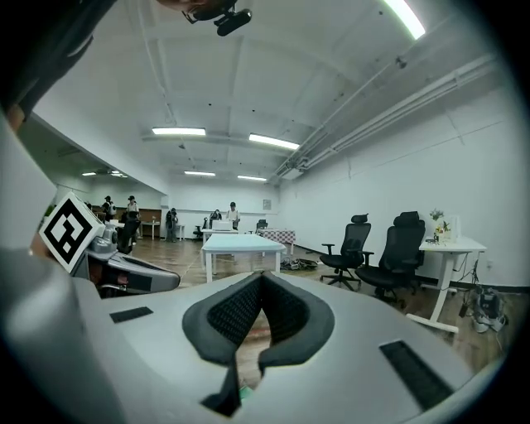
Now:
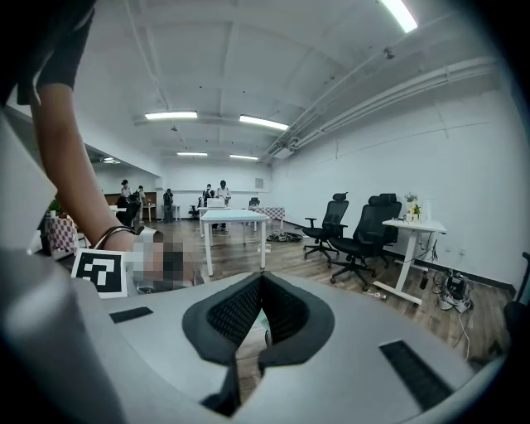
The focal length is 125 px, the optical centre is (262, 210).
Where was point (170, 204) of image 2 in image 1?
[172, 223]
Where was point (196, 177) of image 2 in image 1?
[203, 197]
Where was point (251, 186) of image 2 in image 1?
[258, 208]
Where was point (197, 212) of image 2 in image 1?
[202, 233]
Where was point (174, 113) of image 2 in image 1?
[182, 129]
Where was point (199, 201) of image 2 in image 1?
[205, 222]
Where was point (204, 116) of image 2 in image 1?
[212, 135]
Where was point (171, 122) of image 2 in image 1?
[179, 140]
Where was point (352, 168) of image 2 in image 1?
[367, 187]
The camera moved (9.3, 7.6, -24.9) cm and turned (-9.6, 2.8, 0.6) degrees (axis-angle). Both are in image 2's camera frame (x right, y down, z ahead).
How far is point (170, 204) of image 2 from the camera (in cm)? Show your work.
Same point in image 1: (172, 223)
Lens distortion: too large to triangulate
Depth by eye ≈ 493.4 cm
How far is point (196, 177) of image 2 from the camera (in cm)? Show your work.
Same point in image 1: (203, 197)
Lens distortion: too large to triangulate
Depth by eye ≈ 556.0 cm
